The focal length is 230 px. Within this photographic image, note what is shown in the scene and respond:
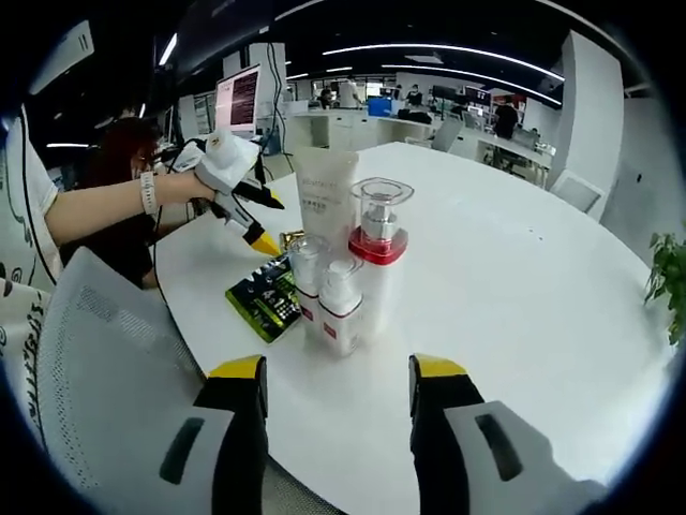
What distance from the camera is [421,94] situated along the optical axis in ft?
13.07

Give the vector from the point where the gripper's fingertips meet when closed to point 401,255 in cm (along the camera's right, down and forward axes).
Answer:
(3.4, -5.7, 3.7)

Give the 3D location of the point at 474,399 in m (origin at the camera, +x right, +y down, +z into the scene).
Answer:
(0.052, 0.054, 0.063)

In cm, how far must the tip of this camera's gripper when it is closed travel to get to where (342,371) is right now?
10.0

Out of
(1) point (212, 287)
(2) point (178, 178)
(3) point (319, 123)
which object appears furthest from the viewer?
(3) point (319, 123)

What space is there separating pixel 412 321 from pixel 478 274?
149mm

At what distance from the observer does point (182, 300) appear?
28.0cm

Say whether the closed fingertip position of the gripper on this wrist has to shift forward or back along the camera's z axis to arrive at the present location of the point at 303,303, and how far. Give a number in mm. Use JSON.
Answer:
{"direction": "forward", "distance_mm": 69}

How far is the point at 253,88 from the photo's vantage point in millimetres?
486

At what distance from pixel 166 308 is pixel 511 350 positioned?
1.601 feet

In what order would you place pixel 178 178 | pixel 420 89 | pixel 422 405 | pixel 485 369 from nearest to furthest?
pixel 422 405
pixel 485 369
pixel 178 178
pixel 420 89

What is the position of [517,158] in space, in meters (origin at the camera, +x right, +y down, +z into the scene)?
(2.439, -1.373, 2.185)

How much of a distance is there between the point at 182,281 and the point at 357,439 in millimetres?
342

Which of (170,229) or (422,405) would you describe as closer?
(422,405)

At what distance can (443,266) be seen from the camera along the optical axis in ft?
1.06

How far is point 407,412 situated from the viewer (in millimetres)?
169

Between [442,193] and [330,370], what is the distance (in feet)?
1.68

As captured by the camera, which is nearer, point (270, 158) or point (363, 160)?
point (363, 160)

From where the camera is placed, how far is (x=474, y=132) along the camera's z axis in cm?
209.9

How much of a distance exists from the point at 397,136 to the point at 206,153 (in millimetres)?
2800

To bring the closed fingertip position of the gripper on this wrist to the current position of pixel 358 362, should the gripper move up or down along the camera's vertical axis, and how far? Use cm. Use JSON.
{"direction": "down", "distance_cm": 5.2}

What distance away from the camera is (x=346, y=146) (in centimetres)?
265.3

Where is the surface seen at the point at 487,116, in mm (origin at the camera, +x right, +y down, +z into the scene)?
(2834, -2728, 3045)

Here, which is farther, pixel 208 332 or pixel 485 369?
pixel 208 332

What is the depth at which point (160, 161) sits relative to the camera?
56.3cm

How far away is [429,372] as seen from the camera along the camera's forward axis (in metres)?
0.09

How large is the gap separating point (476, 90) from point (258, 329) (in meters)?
5.26
